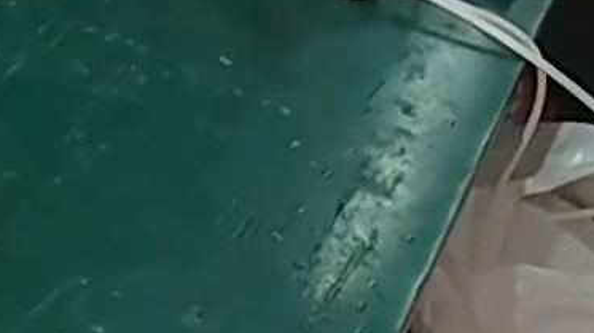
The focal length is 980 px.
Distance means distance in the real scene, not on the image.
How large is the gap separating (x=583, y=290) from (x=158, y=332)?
344 mm

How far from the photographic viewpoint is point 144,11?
0.597 metres

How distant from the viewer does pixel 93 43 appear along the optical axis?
558mm

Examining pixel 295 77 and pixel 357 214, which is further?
pixel 295 77

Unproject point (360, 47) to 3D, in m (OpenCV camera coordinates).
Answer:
(0.037, -0.070, 0.578)

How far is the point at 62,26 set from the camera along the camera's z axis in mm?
565

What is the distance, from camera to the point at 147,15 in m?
0.594

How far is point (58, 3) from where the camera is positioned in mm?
581

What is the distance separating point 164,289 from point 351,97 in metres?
0.161

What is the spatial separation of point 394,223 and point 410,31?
15.7 centimetres

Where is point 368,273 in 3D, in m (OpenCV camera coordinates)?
(0.033, 0.049, 0.459)

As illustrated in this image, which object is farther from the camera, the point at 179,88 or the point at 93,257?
the point at 179,88

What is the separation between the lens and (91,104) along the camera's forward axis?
1.716 feet

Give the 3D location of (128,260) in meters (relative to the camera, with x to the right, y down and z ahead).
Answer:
(-0.079, 0.044, 0.455)

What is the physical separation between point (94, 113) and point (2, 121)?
4.9cm

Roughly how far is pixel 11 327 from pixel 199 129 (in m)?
0.149

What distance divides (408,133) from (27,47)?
22.1cm

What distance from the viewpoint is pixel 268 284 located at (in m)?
0.454

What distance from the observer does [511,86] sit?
558 mm

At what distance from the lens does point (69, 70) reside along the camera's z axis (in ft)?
1.775
